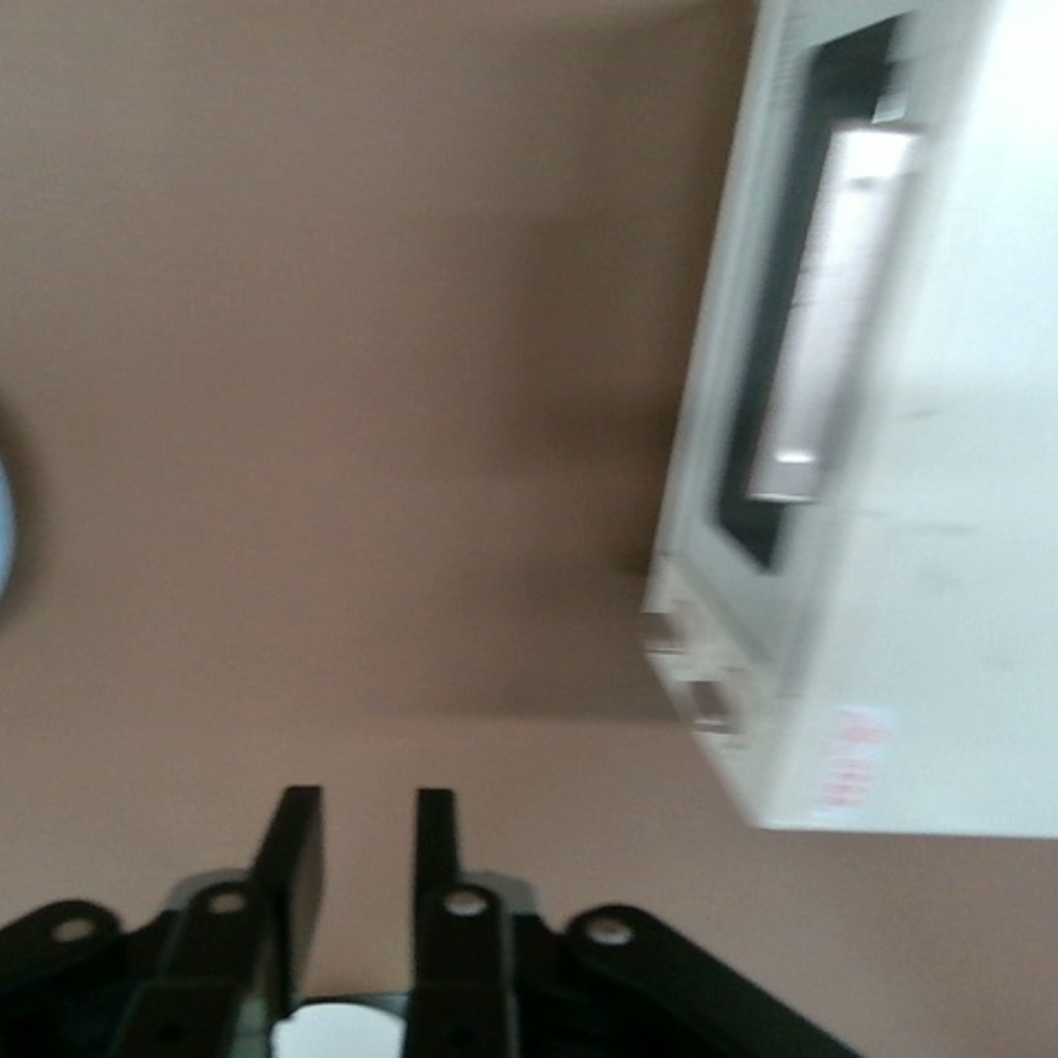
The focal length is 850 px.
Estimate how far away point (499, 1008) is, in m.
0.081
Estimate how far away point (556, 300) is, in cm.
47.9
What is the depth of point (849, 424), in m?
0.312
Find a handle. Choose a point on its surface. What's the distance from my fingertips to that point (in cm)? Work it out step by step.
Where the fingertips would meet: at (382, 822), depth ≈ 15.5 cm
Handle: at (869, 155), depth ≈ 28.5 cm
Ahead = object depth - fingertip depth = 28.5 - 15.5 = 13.0 cm
Right of the fingertips ≈ 15.7 cm
Down from the fingertips ≈ -18.0 cm
Distance = sqrt(ahead^2 + right^2 + down^2) = sqrt(13.0^2 + 15.7^2 + (-18.0)^2) = 27.2 cm
